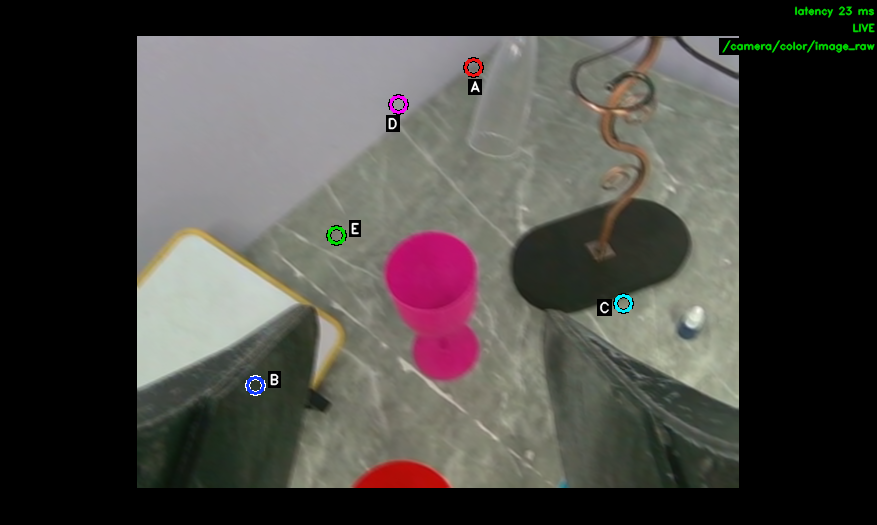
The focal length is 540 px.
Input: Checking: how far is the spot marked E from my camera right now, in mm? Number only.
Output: 724
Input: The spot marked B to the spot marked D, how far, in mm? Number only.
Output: 754
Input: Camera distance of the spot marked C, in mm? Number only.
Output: 627
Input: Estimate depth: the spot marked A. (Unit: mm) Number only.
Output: 891
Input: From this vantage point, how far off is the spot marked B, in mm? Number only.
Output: 104
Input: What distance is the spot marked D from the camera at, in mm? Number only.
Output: 811
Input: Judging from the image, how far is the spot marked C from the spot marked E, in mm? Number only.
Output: 373
